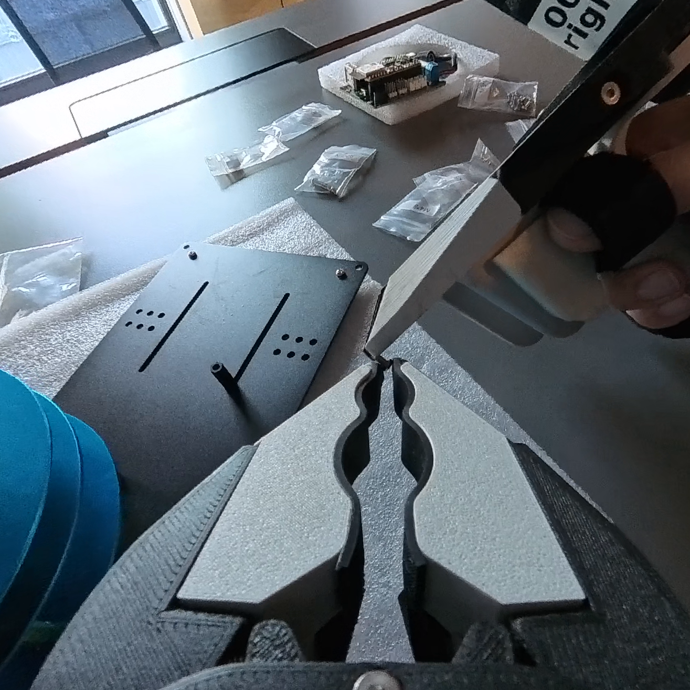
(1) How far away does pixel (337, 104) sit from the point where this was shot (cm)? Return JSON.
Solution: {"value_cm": 41.4}
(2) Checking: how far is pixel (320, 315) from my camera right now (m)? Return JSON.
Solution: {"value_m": 0.232}
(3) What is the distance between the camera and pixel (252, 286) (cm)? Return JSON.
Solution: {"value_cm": 25.8}
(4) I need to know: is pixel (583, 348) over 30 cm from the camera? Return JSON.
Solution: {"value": false}
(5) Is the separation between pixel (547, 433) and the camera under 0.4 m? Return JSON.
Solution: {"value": true}
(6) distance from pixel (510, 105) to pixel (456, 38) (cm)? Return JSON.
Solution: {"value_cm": 15.8}
